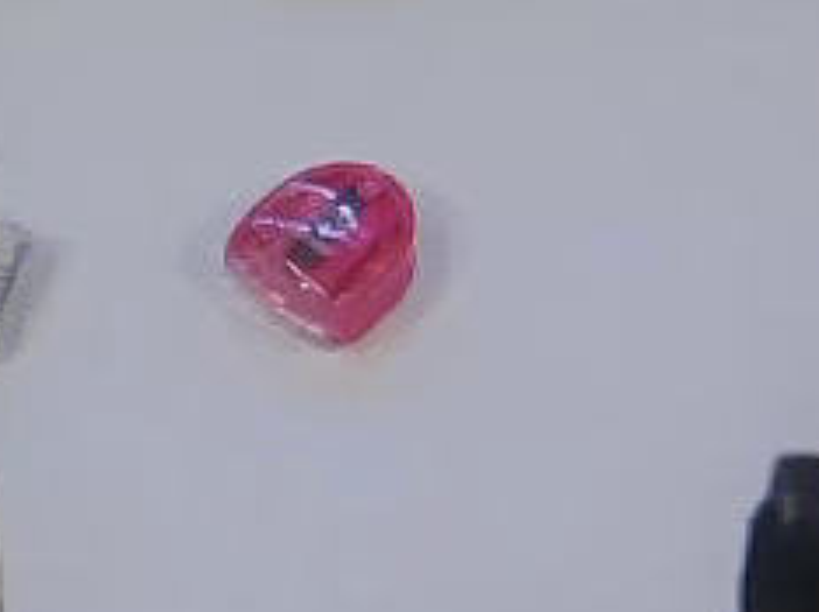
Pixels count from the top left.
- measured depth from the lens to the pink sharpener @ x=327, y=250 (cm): 38.1
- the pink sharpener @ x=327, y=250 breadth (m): 0.039
